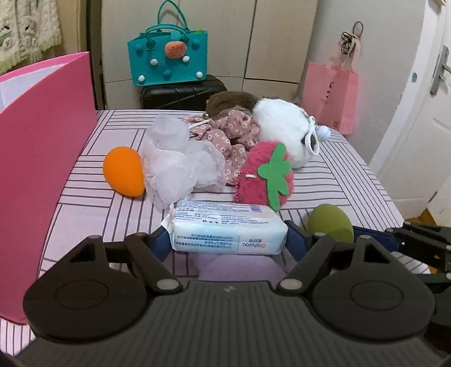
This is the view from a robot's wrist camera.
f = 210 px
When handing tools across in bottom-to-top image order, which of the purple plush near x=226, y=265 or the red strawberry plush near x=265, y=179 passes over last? The red strawberry plush.
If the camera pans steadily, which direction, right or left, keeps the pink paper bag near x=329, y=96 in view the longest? Right.
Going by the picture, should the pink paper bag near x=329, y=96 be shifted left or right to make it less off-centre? Left.
